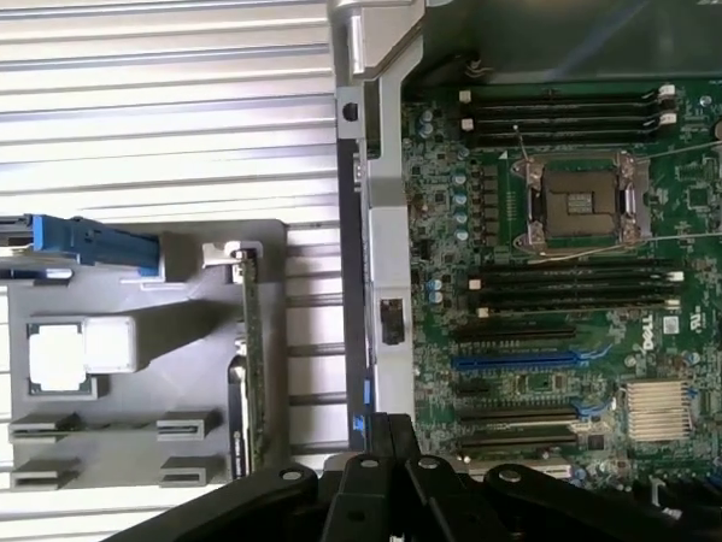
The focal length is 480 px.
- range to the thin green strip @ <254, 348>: 31.4 cm.
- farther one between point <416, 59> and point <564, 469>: Point <564, 469>.
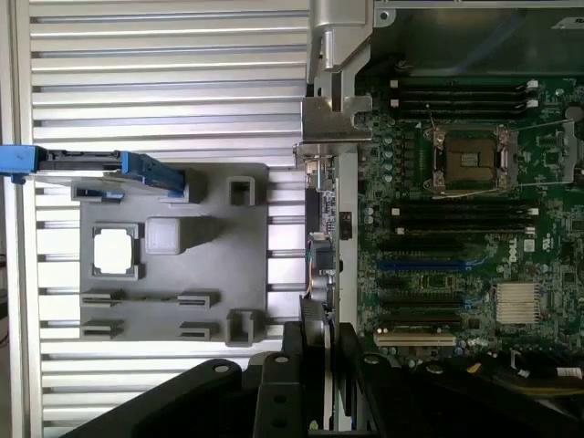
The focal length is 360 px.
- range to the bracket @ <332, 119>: 13.3 cm.
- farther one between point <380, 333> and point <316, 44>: Point <380, 333>.
